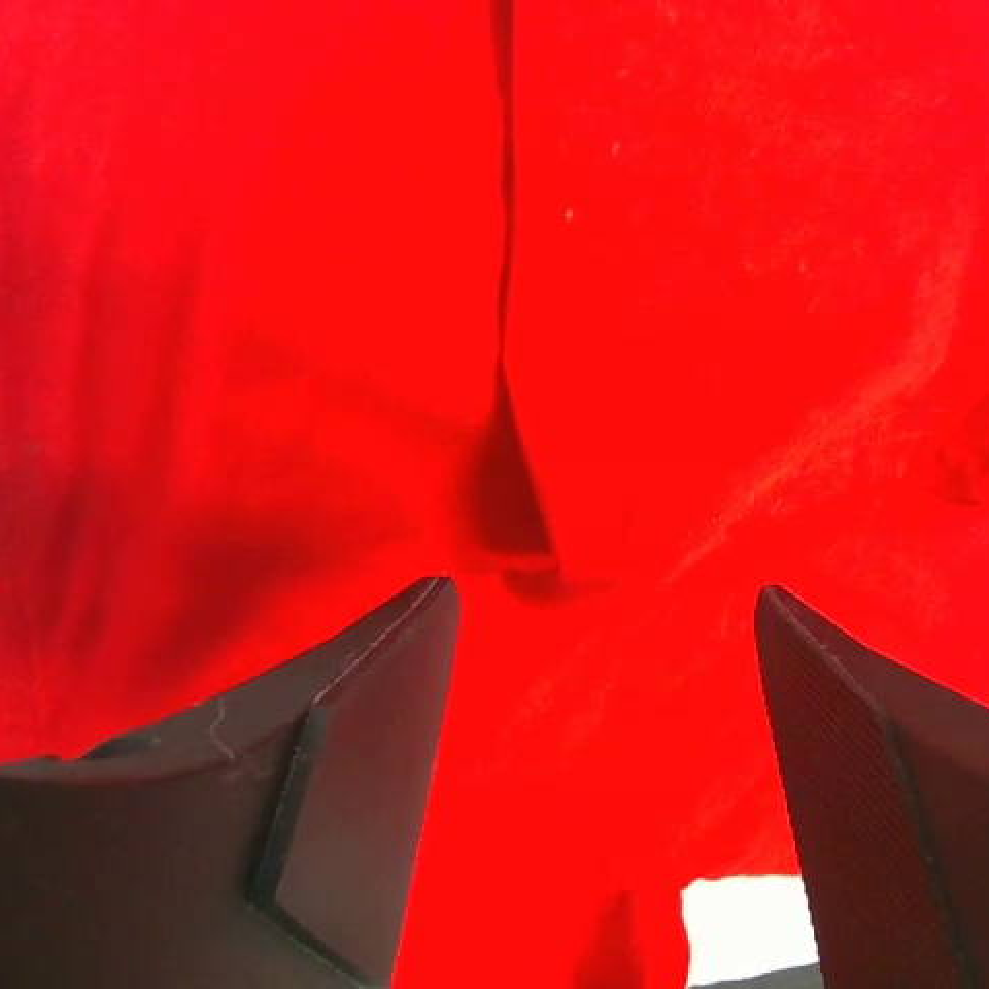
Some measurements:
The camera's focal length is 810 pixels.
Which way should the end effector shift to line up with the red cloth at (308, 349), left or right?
left
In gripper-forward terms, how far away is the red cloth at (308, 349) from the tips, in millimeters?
22 millimeters
